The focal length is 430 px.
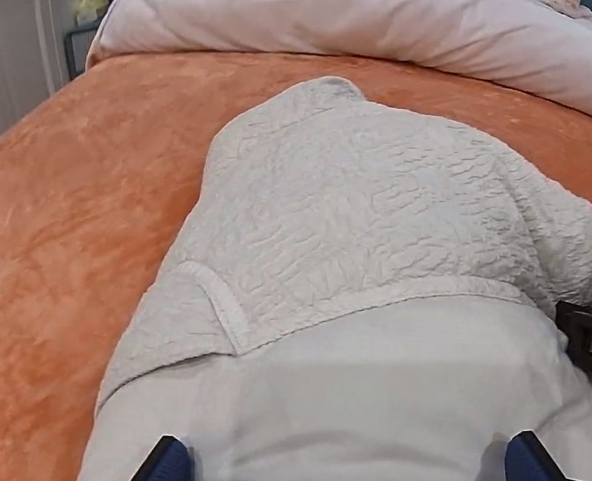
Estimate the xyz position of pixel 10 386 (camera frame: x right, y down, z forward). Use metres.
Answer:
(-0.186, 0.081, 0.223)

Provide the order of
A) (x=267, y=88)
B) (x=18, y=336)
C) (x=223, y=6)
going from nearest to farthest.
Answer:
(x=18, y=336)
(x=267, y=88)
(x=223, y=6)

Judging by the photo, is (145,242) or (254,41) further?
(254,41)

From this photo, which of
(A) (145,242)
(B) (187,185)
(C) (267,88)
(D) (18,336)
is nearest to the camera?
(D) (18,336)

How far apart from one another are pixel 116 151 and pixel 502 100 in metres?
0.569

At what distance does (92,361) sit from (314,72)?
56.9 cm

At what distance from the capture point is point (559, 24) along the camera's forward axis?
0.614 meters

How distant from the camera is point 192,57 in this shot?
766 millimetres

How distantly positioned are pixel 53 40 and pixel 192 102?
4.223 feet

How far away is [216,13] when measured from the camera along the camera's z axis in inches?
28.75

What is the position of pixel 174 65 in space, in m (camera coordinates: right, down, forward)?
(-0.222, -0.321, 0.724)

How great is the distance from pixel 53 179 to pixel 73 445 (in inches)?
12.55

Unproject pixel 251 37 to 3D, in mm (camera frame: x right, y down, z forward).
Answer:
(-91, -382, 753)

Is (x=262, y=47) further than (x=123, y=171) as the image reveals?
Yes

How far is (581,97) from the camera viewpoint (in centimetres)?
62.6

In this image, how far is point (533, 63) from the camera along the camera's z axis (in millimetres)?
630

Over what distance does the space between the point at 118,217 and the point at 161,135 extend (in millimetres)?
167

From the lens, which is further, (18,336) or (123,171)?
(123,171)

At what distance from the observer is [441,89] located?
640 mm

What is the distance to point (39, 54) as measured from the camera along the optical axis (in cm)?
130.8

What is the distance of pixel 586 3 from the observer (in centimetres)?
116.1

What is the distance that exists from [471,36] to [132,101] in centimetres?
55.0

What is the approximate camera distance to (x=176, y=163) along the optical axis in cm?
43.0
